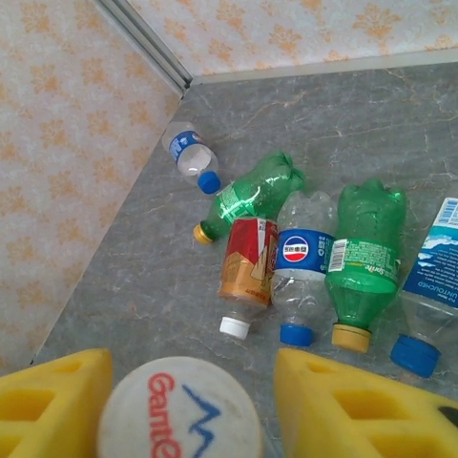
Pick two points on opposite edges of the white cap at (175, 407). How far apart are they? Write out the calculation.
Real size ~ 2.9 cm
Endpoints: (105, 407), (254, 407)
Size in the image = 254 - 105 = 149 px
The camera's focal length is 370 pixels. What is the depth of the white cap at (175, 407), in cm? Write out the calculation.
Depth = focal length * real size / size in the image = 370 * 2.9 / 149 = 7.2 cm
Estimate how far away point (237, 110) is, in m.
0.627
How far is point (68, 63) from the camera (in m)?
0.664
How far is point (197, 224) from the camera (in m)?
0.560
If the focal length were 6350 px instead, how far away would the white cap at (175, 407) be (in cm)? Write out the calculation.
Depth = focal length * real size / size in the image = 6350 * 2.9 / 149 = 123.6 cm
